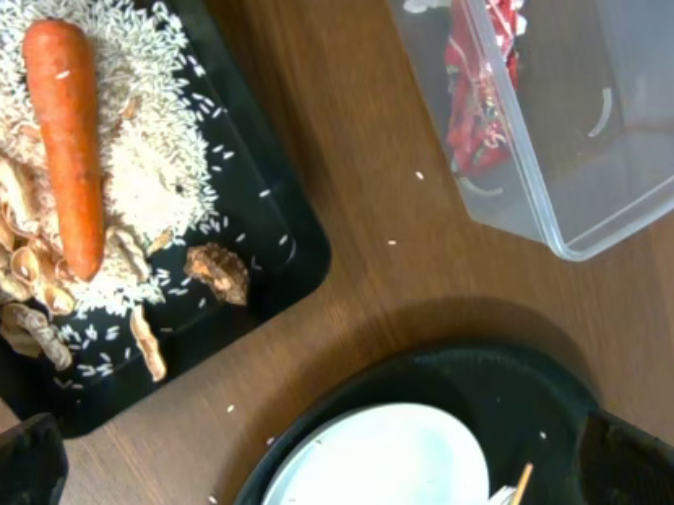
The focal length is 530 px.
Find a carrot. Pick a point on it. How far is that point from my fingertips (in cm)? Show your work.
Where the fingertips would meet: pixel (319, 441), depth ≈ 9.5 cm
Carrot: pixel (57, 49), depth ≈ 24.9 cm
Ahead = object depth - fingertip depth = 24.9 - 9.5 = 15.4 cm
Right of the fingertips ≈ -12.6 cm
Down from the fingertips ≈ -13.1 cm
Distance = √(ahead² + right² + down²) = √(15.4² + (-12.6)² + (-13.1)²) = 23.8 cm
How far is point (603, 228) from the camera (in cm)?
30.1
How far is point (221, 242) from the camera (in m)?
0.320
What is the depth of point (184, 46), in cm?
29.2
